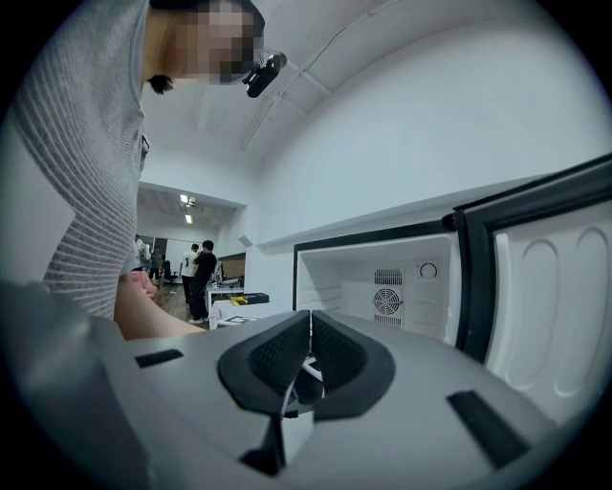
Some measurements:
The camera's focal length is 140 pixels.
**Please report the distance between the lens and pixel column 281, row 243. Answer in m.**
1.79

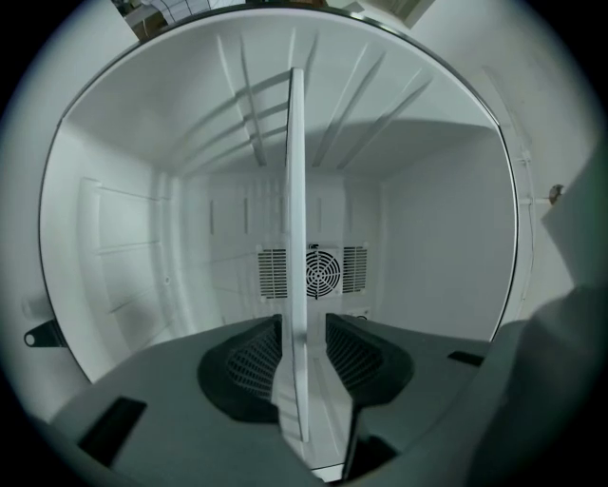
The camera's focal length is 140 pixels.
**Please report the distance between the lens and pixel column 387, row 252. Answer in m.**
0.25

